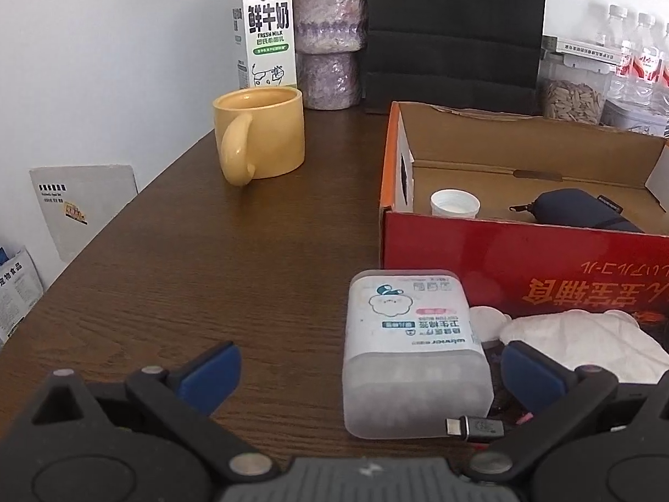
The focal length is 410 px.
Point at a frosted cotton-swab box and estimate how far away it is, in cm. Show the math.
Position in the image: (413, 355)
Endpoints: (344, 355), (484, 355)
Span in the image = 484 - 344 = 140 px
True span: about 6.2 cm
Depth = focal length * true span / span in the image = 410 * 6.2 / 140 = 18.2 cm
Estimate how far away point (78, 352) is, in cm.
20.8
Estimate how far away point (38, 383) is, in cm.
18.3
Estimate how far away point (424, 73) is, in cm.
56.1
